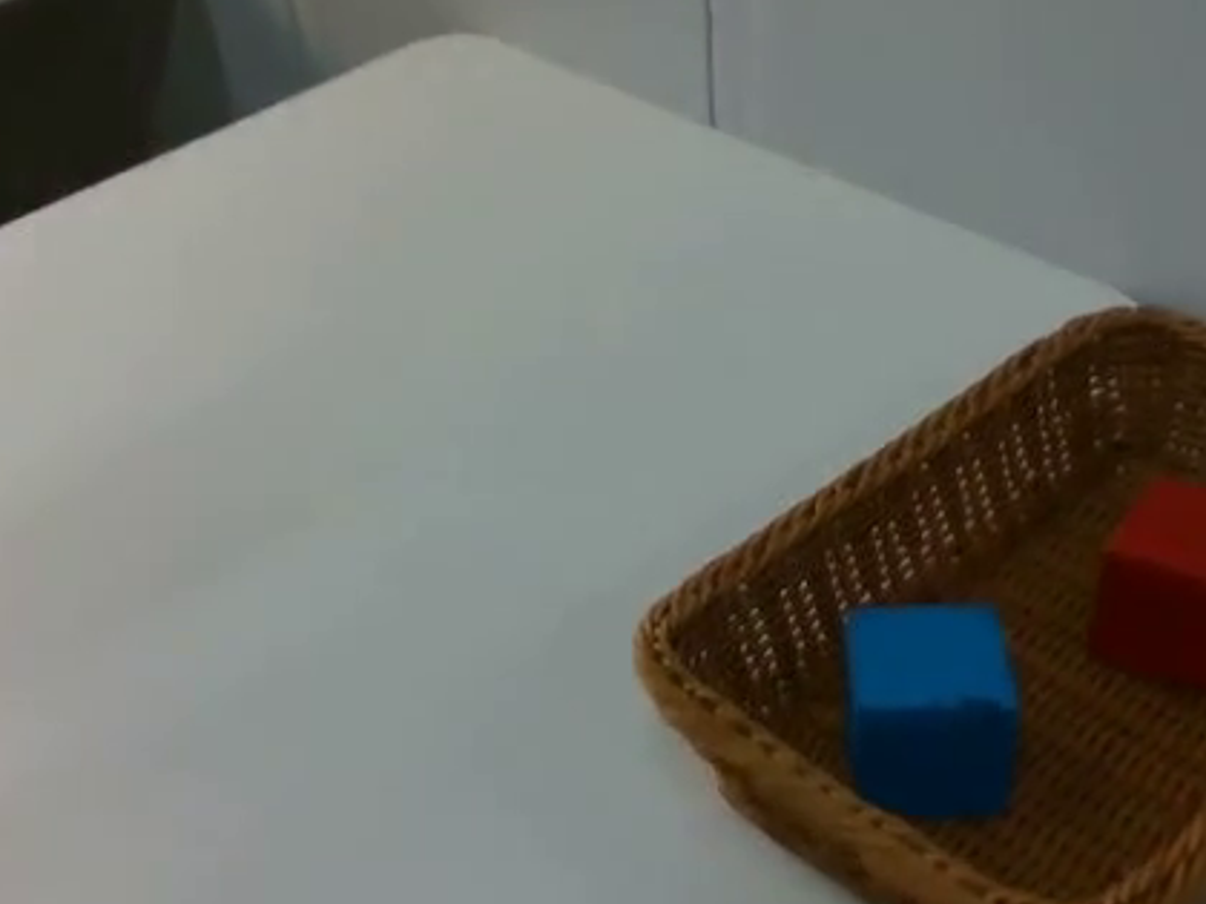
the blue cube at [937, 716] width, estimated - 5.2 cm
depth at the wicker basket - 58.2 cm
range to the blue cube at [937, 716] - 54.2 cm
range to the red cube at [1190, 558] - 58.9 cm
